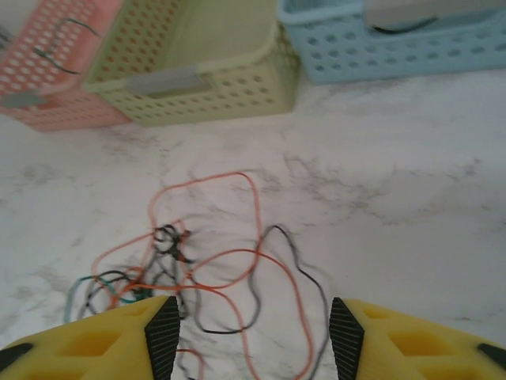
Which way in the image should the gripper move, vertically, to close in on the pink basket at (41, 95)? Choose up or down.
[1] up [2] down
1
which way do i move the gripper sideways to get away from the blue basket at (340, 49)?
[1] left [2] right
1
Seen from the wrist camera, is moving the pink basket at (41, 95) toward the blue basket at (340, 49) a move to the right or to the left?
[1] right [2] left
1
